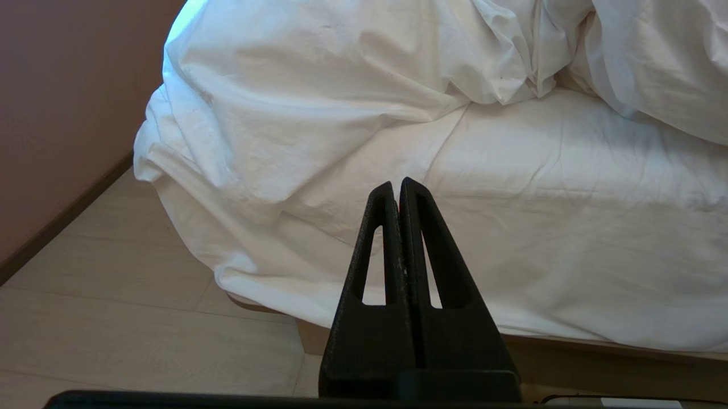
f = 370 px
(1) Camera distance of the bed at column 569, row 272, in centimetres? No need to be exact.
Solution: 44 centimetres.
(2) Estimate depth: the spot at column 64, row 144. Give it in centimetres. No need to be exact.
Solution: The camera is 114 centimetres from the spot at column 64, row 144.
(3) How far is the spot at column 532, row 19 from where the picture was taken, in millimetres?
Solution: I'd estimate 376 millimetres.
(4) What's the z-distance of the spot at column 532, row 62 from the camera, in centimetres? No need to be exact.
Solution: I'd estimate 39 centimetres.
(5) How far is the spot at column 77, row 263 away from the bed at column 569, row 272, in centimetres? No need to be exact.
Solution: Roughly 122 centimetres in a straight line.
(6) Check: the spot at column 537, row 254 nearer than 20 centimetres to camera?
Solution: No
